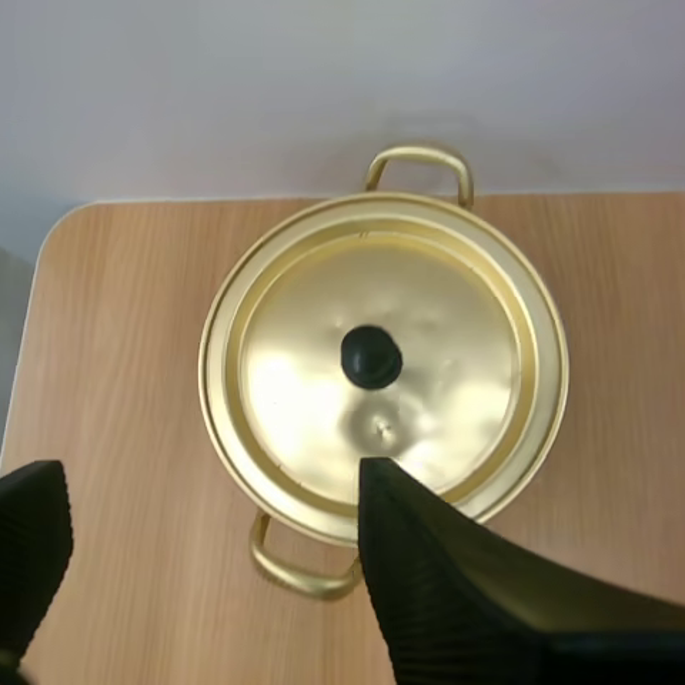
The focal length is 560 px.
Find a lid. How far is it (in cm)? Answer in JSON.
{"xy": [378, 374], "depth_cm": 23.9}
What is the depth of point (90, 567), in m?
0.350
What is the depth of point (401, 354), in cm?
25.5
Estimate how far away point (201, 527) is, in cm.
33.9
